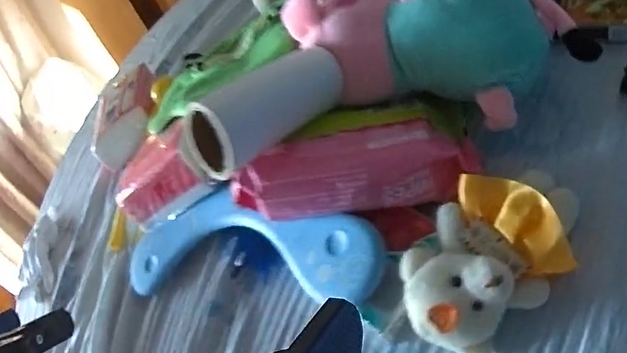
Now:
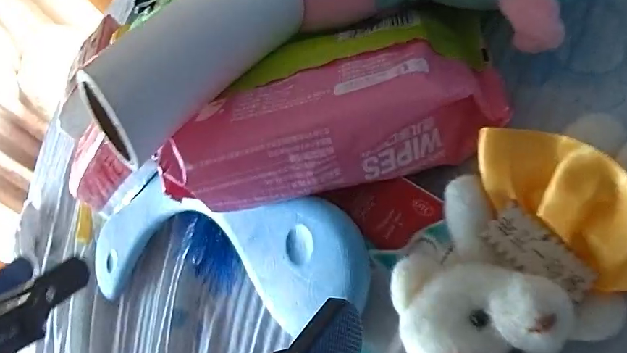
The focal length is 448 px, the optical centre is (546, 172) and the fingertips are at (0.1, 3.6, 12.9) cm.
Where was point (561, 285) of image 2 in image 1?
[507, 267]
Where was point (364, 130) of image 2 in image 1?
[386, 172]
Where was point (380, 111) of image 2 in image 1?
[397, 161]
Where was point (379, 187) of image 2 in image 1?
[393, 211]
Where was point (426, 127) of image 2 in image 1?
[425, 174]
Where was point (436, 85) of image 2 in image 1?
[433, 147]
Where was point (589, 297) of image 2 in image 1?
[525, 278]
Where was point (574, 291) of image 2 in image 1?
[515, 272]
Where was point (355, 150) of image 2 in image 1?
[379, 184]
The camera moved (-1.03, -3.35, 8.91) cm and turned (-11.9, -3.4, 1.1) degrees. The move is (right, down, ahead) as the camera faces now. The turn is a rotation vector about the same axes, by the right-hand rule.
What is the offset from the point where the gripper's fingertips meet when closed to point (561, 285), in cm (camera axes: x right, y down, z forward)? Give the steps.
In image 1: (507, 267)
Lens distortion: small
Corrected for the turn = (507, 267) rotated by (11.9, 3.4, -1.1) degrees = (535, 173)
Disparity in y = 173 − 285 = -112 px
Pixels from centre = 173 − 172 = 1 px
Depth = (focal length × move down − pixels from centre × move ahead) ÷ disparity = (448 × (-3.35) − 1 × 8.91) ÷ (-112) = (-1500.8 − 8.91) ÷ (-112) = -1509.71 ÷ (-112) = 13.5 cm
Right of the camera = (x − centre x) × depth ÷ focal length = (561 − 546) × 13.5 ÷ 448 = 0.5 cm
Down from the camera = (y − centre y) × depth ÷ focal length = (285 − 172) × 13.5 ÷ 448 = 3.4 cm
From the fingertips = (right, down, depth) − fingertips = (0.5, 3.4, 13.5) − (0.1, 3.6, 12.9) = (0.4, -0.2, 0.6) cm
Is that point where the fingertips would close? maybe
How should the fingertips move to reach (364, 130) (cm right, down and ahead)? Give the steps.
In image 1: (386, 172)
Lens distortion: small
Corrected for the turn = (386, 172) rotated by (11.9, 3.4, -1.1) degrees = (412, 81)
Disparity in y = 81 − 130 = -49 px
Pixels from centre = 81 − 172 = -91 px
Depth = (focal length × move down − pixels from centre × move ahead) ÷ disparity = (448 × (-3.35) − (-91) × 8.91) ÷ (-49) = (-1500.8 − (-810.81)) ÷ (-49) = -689.99 ÷ (-49) = 14.1 cm
Right of the camera ≈ -6.1 cm
Down from the camera ≈ -1.4 cm
From the fingertips = (right, down, depth) − fingertips = (-6.1, -1.4, 14.1) − (0.1, 3.6, 12.9) = (-6.2, -5.0, 1.2) cm
Is that point where the fingertips would close? no
